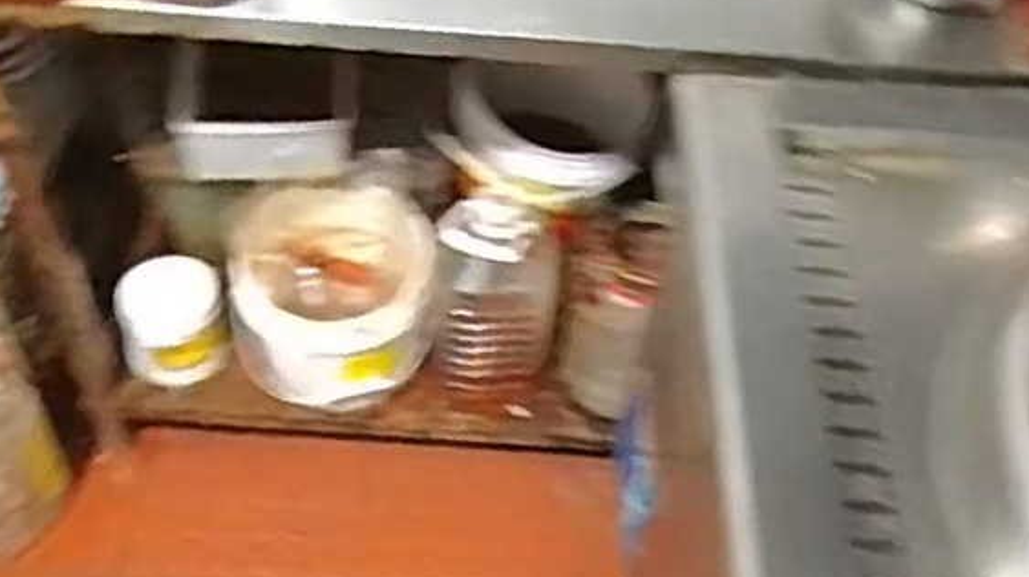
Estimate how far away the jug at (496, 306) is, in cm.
151.6
